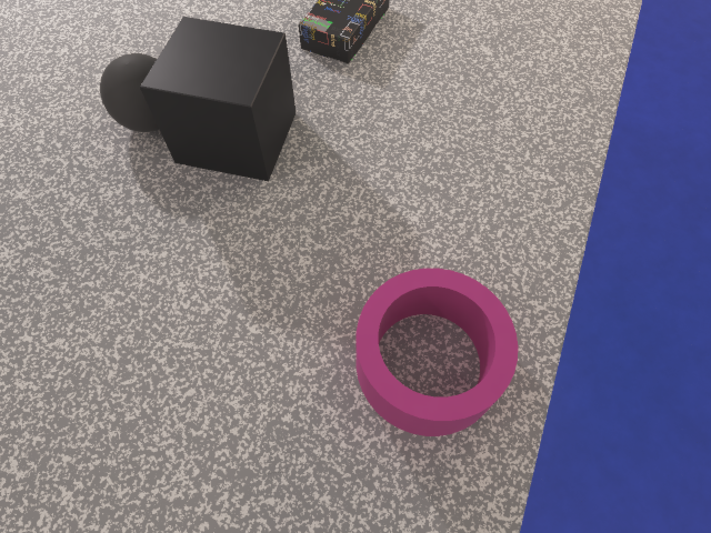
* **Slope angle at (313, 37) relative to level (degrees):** 90
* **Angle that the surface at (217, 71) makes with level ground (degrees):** 0
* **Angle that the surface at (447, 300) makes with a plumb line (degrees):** 0
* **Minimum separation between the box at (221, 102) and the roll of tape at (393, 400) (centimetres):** 15.6
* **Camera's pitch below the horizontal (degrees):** 61
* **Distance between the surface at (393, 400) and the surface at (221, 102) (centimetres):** 24.6
